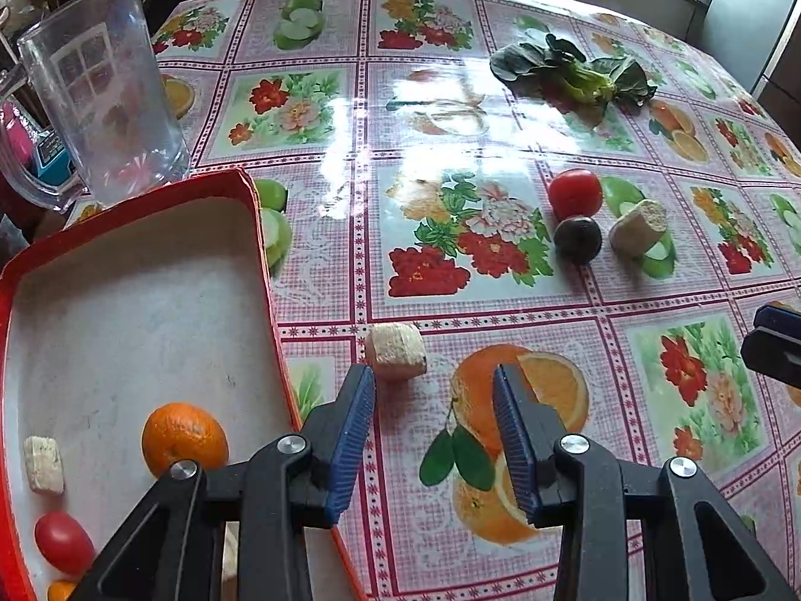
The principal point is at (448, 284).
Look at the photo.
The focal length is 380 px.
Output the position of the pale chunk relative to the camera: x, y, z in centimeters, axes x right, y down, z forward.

(-1.3, 2.9, 14.1)

